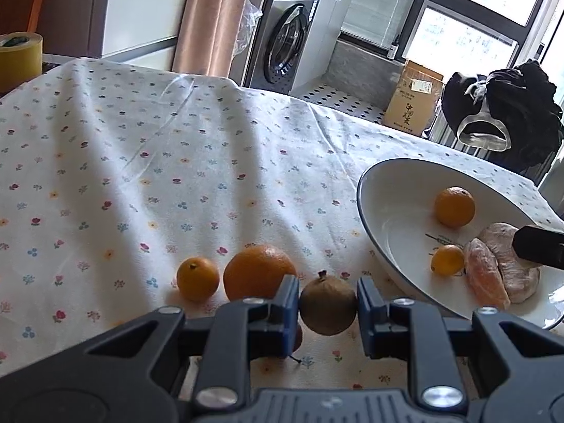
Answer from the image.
[request] Does the left side of the frame lie nearer to the small orange located at (197, 276) than the right side does?
[reply] Yes
[request] Hooking the white plate located at (398, 190) and towing it leftward across the picture would take it which way, toward the centre or away from the centre?
[reply] Toward the centre
[request] Suppose a hand passes sideways just in front of the lens, blocking the small orange located at (197, 276) later than the small brown fruit located at (326, 300). From which side, left or right, did it enter?
[reply] Right
[request] Sliding the white plate located at (398, 190) straight sideways out of the frame, which way is the shorter trip, right or left?
[reply] Right
[request] If a second camera were placed far out along the first camera's view direction, facing back at it, which object would it see as more distant, the small orange located at (197, 276) or the small brown fruit located at (326, 300)?
[reply] The small brown fruit
